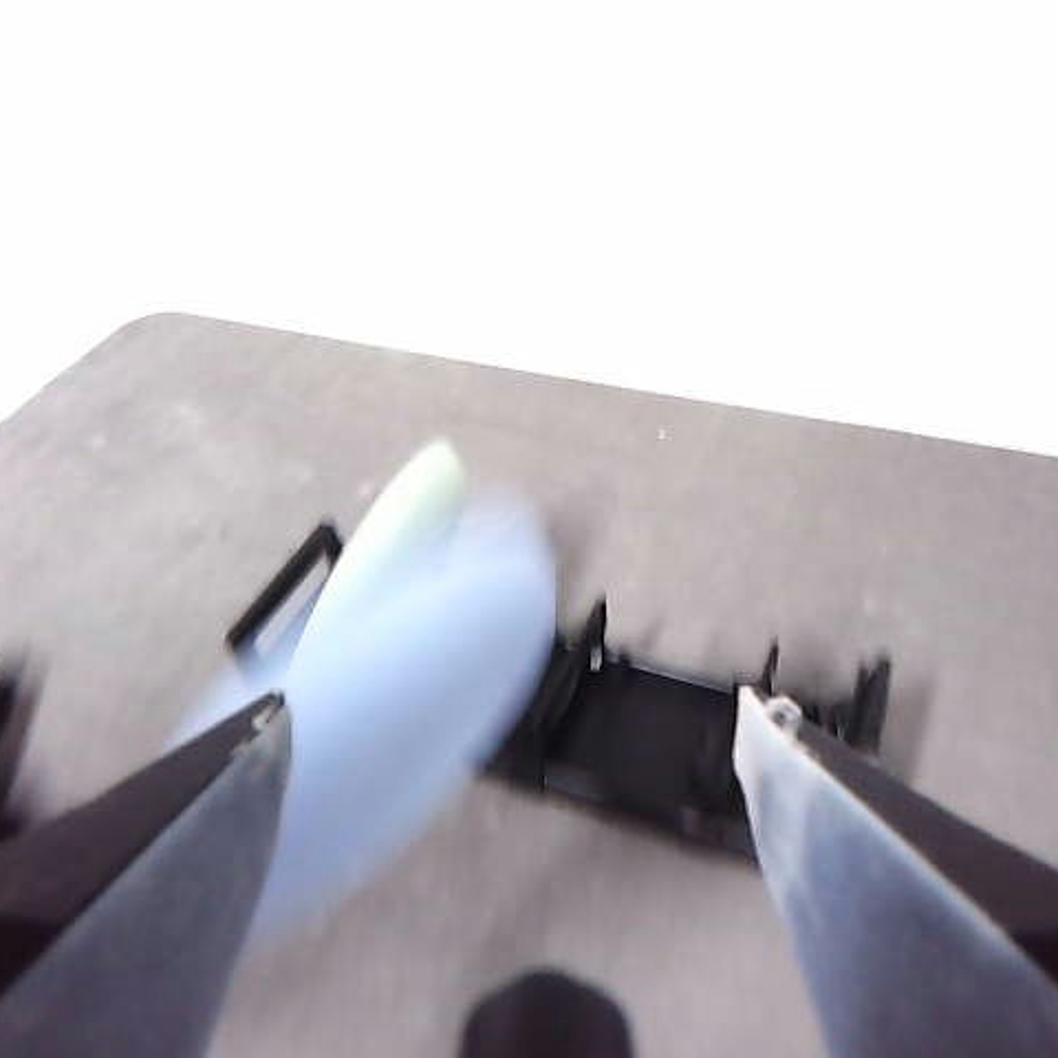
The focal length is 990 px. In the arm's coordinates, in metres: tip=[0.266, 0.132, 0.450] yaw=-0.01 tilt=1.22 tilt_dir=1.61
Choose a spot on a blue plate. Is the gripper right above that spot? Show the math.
Blue plate: pixel (408, 686)
Spot straight below the gripper: below the picture
Gap right in the picture ≈ -0.081 m
Gap up in the picture ≈ 0.205 m
Picture right, in the arm's axes = (cos(yaw), sin(yaw)) = (cos(-0.01), sin(-0.01)) = (1.000, -0.010)
Picture up, in the arm's axes = (-sin(yaw), cos(yaw)) = (0.010, 1.000)
Move = gap right * picture right + gap up * picture up = -0.081 * (1.000, -0.010) + 0.205 * (0.010, 1.000) = (-0.079, 0.206) m
New position = tip + move = (0.266, 0.132) + (-0.079, 0.206) = (0.187, 0.338) m
Distance to move = sqrt((-0.079)^2 + 0.206^2) = 0.221 m
Lined up (within 0.02 m)? 0.221 >= 0.02, so no
